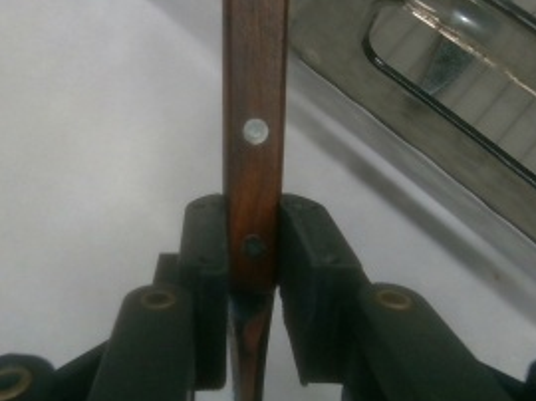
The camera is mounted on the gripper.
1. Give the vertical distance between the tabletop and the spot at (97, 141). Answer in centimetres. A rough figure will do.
about 0 cm
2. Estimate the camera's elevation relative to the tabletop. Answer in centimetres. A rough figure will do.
about 16 cm
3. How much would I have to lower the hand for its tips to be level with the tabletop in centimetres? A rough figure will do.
about 5 cm
